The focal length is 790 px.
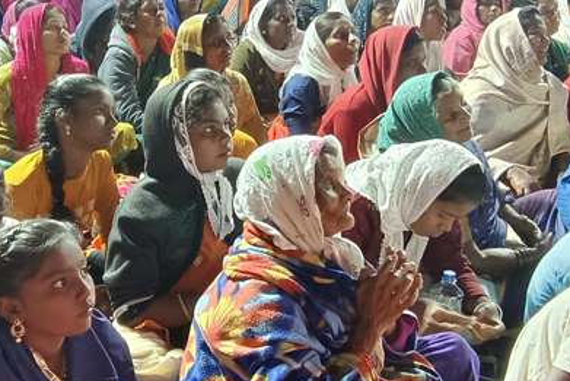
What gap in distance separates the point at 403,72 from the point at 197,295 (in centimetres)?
179

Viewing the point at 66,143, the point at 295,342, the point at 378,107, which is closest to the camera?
the point at 295,342

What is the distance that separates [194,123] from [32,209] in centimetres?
74

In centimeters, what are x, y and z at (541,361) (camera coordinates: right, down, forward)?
(59, 39, 179)

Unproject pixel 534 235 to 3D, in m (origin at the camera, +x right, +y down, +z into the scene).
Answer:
(1.05, 0.19, 3.26)

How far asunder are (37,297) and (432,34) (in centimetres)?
389

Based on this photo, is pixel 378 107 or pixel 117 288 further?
pixel 378 107

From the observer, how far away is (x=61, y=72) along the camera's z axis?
4296mm

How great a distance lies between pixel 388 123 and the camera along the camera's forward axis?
3213 millimetres

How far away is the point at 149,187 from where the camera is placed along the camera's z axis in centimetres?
248

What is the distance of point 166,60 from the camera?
15.9 ft

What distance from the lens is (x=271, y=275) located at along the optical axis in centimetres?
172

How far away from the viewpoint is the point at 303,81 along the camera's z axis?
417cm

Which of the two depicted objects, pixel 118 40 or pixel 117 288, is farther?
pixel 118 40

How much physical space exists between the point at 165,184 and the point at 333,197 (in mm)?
807

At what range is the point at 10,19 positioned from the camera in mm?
5489

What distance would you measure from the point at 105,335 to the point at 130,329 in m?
0.58

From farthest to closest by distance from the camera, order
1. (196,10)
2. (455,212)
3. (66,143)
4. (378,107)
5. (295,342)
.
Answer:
1. (196,10)
2. (378,107)
3. (66,143)
4. (455,212)
5. (295,342)

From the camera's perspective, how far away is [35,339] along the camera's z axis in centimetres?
167

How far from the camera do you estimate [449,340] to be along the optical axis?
2.06 meters

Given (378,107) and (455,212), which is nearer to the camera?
(455,212)

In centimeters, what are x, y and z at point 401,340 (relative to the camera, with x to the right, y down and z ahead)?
(29, 38, 197)

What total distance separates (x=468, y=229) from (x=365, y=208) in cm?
74
